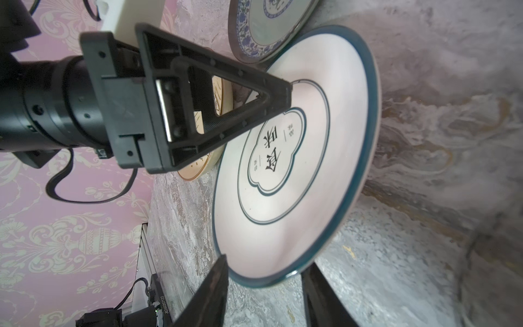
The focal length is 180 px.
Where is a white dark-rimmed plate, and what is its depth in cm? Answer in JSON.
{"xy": [293, 170], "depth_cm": 13.4}
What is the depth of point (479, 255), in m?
0.08
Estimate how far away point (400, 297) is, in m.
0.10
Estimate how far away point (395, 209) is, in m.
0.11
